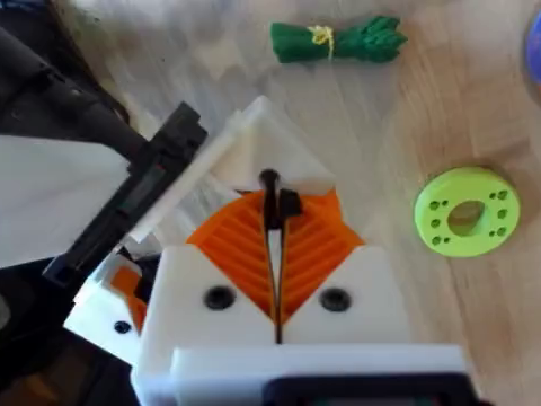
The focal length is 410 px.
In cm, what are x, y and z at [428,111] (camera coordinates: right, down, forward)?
(13.7, -8.0, 35.8)

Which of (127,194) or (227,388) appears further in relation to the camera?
(127,194)

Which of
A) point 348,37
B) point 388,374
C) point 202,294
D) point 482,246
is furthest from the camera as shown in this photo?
point 482,246

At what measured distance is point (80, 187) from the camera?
0.563ft

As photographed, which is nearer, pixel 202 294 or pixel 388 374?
pixel 388 374

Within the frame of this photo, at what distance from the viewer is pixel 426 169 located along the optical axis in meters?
0.382

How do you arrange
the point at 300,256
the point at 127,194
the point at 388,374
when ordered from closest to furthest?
the point at 388,374
the point at 300,256
the point at 127,194

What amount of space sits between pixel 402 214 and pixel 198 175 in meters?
0.278

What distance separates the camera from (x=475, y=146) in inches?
14.60

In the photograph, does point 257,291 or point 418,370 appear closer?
point 418,370

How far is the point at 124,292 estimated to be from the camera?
23.7cm

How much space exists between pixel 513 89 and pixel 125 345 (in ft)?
1.171

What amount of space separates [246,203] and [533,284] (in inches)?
15.54

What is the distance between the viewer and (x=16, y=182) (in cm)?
14.6

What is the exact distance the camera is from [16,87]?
184 millimetres

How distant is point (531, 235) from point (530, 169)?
0.237 feet

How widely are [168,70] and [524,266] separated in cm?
39.9

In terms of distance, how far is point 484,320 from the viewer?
0.460 m

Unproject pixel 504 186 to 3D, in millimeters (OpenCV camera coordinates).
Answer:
(206, -14, 364)

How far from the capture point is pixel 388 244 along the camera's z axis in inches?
16.51

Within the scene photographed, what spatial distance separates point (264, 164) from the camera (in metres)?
0.195

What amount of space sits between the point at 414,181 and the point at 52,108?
30.8 centimetres

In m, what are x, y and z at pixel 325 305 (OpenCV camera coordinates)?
(0.018, 0.033, 0.133)
